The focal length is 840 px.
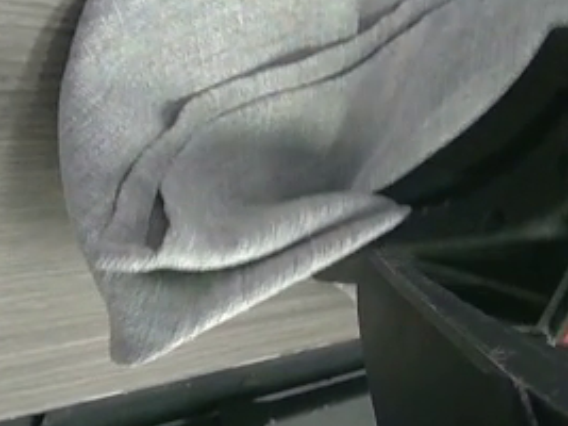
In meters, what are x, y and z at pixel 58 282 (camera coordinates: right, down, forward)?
(-0.070, 0.021, 0.253)

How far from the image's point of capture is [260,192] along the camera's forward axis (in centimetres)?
27.5

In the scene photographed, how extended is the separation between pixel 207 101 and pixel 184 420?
171 mm

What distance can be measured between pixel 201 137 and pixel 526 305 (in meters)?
0.115

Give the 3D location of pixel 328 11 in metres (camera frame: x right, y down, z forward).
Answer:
(0.014, -0.064, 0.264)

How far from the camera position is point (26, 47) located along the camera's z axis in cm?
20.0

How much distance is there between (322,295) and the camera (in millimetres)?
360

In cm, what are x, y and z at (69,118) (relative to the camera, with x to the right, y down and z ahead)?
(-5.8, -2.5, 21.8)

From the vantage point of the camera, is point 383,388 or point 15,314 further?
point 15,314

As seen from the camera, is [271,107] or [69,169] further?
[271,107]

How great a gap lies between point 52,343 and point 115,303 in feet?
0.158

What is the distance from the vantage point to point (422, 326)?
0.375 ft

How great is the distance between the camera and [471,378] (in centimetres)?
9.7

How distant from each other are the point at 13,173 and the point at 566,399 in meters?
0.170

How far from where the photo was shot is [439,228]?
0.881ft

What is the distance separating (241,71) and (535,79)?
85mm

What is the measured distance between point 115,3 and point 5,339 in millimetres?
112

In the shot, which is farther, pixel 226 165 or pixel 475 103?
pixel 475 103

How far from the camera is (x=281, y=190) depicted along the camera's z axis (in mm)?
285

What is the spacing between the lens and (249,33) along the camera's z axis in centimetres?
24.7

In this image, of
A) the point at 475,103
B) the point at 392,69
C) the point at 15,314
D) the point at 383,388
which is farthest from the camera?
the point at 475,103

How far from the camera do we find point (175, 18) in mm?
224

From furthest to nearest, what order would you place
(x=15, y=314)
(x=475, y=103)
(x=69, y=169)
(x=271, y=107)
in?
(x=475, y=103) → (x=271, y=107) → (x=15, y=314) → (x=69, y=169)
